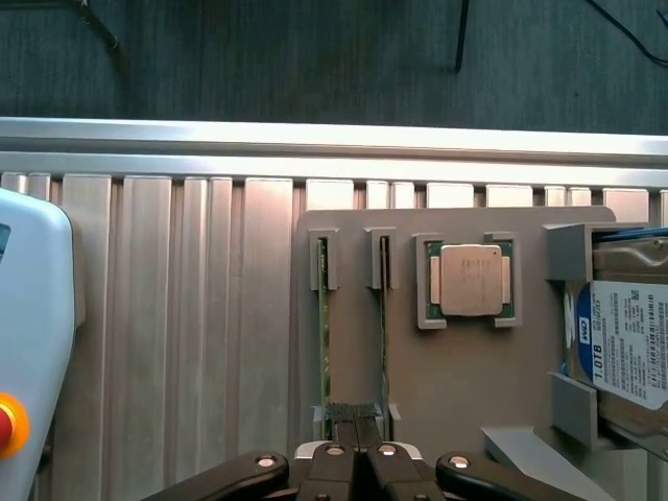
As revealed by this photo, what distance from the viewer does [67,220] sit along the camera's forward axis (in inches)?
9.08

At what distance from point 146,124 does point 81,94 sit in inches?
41.03

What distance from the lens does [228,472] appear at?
3.27 inches

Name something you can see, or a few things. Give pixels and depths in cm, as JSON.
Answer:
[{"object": "processor", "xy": [470, 280], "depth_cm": 24.9}, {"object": "ram", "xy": [325, 346], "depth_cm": 24.7}, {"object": "hard drive", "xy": [626, 346], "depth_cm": 20.5}]

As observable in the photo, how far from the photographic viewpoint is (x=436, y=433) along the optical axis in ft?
0.851

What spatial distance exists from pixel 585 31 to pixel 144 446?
1446mm

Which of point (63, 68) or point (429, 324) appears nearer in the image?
point (429, 324)

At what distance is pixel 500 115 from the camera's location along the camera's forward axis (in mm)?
1135

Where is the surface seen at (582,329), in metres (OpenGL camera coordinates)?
(0.146, -0.043, -0.239)

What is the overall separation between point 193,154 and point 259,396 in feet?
0.540

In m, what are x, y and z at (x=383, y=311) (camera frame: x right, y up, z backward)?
(0.030, -0.034, -0.247)

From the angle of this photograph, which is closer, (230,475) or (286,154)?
(230,475)

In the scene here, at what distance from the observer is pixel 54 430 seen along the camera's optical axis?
26.3 cm

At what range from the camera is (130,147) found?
0.270m

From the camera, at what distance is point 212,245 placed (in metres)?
0.270

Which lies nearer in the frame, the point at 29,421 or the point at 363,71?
the point at 29,421

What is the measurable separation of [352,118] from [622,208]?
920 millimetres

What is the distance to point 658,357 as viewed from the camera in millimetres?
186
